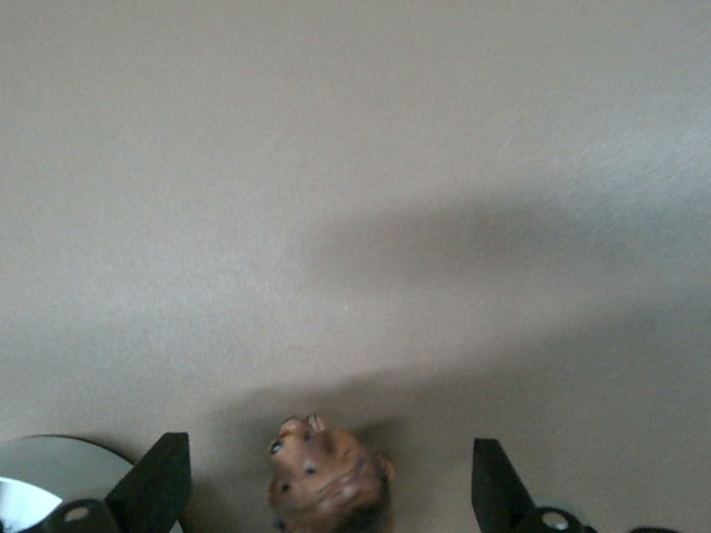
Give the 3D distance separating pixel (143, 376) and pixel (548, 143). A rough figure will do.

0.18 metres

camera to pixel (281, 386) distance pls
A rough figure will do.

0.19 metres

Estimate how far from the lens pixel (143, 376) is. A rough figure will do.

0.20 metres

how far is it pixel (281, 386) to pixel (351, 14)
A rough figure will do.

0.15 metres

What is the Euclidean distance between pixel (418, 193) and pixel (480, 223)? A rough figure will do.

0.03 metres

the depth at pixel (351, 14)? A rough figure will do.

0.19 metres

